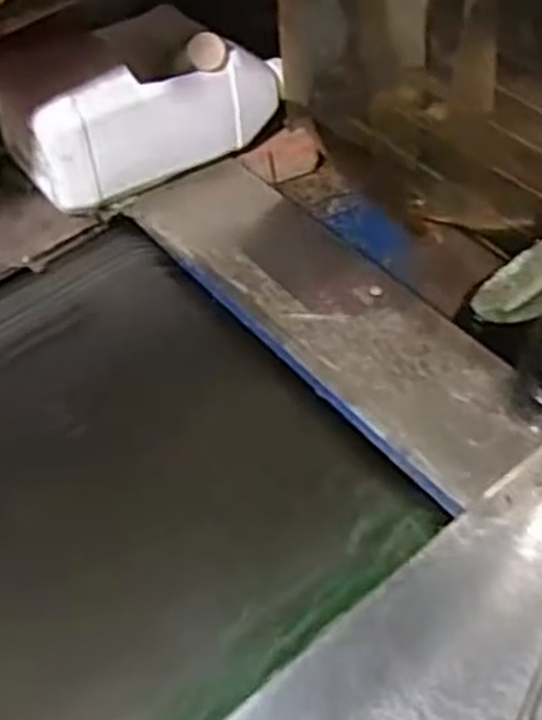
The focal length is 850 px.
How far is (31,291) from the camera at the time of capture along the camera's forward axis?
2.740 ft

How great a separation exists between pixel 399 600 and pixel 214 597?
5.59 inches

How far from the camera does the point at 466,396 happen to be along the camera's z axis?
683 mm

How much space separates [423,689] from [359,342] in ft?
0.95

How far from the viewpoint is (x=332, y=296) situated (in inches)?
30.73

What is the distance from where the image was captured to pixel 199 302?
81.6 cm

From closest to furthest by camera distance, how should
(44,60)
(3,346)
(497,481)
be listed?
(497,481)
(3,346)
(44,60)

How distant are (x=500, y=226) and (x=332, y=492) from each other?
1.216 feet

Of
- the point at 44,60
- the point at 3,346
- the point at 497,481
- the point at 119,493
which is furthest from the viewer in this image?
the point at 44,60

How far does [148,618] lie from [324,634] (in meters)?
0.14

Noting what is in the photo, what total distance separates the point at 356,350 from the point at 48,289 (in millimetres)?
314

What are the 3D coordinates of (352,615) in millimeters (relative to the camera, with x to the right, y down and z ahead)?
(56, 171, 582)

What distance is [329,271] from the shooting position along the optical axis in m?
0.81

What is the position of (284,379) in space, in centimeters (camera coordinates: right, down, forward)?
(1.2, 1.6, 74.3)

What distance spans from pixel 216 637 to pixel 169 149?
47.8cm

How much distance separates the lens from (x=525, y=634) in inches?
21.99

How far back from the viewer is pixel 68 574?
0.67 meters

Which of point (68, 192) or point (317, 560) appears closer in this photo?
point (317, 560)

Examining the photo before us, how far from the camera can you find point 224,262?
82.0 centimetres

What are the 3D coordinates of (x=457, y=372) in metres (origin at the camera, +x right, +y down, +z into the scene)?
(0.157, 0.010, 0.704)

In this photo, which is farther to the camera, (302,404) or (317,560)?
(302,404)

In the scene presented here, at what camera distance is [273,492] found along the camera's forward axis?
0.69 m
